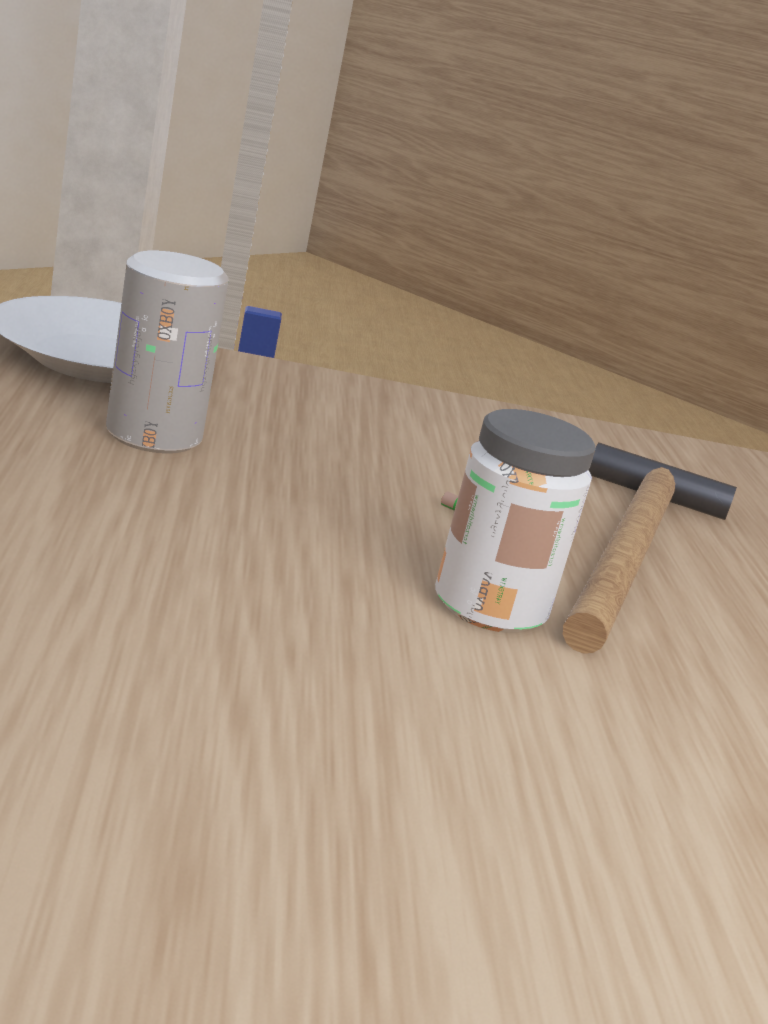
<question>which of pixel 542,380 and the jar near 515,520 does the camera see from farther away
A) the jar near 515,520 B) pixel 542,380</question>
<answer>B</answer>
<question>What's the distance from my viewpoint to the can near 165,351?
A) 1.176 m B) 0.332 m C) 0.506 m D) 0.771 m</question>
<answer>D</answer>
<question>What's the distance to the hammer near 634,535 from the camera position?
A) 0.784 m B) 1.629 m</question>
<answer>A</answer>
